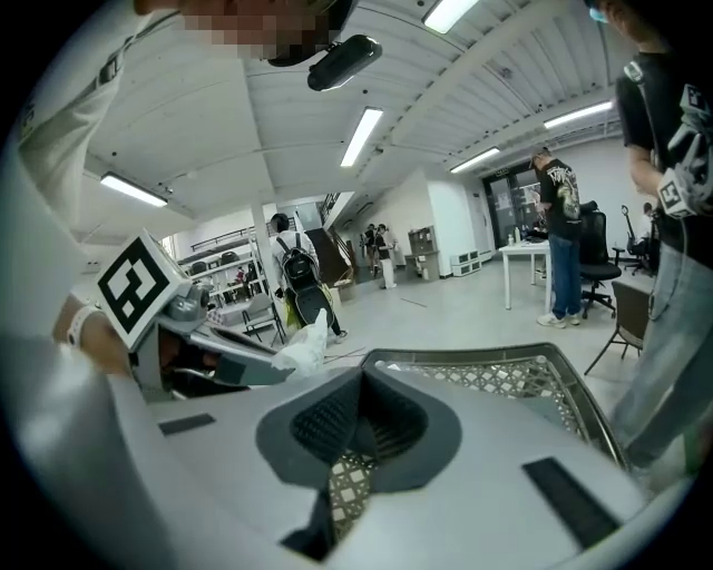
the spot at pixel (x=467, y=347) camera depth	1.36 metres.
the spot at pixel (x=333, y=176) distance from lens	3.41 metres.
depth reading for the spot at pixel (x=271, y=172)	2.57 metres.
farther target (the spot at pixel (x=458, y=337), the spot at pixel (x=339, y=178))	The spot at pixel (x=339, y=178).
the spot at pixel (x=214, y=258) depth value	2.70 metres.
